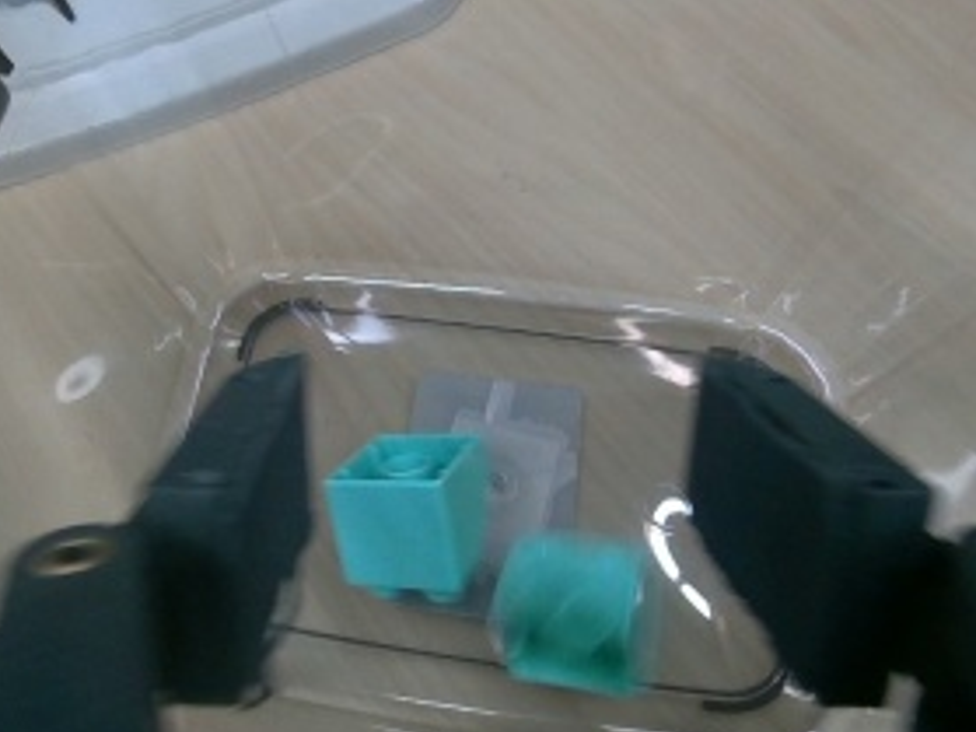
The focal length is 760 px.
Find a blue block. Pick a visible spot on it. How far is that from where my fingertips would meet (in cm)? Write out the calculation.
Where the fingertips would meet: pixel (496, 404), depth ≈ 11.2 cm
Blue block: pixel (407, 492), depth ≈ 18.6 cm
Forward = object depth - fingertip depth = 18.6 - 11.2 = 7.4 cm
Right of the fingertips ≈ -1.6 cm
Down from the fingertips ≈ 2.6 cm
Straight-line distance = √(forward² + right² + down²) = √(7.4² + (-1.6)² + 2.6²) = 8.0 cm
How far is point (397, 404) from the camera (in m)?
0.237
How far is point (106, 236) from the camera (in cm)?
26.7
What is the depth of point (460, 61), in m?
0.289
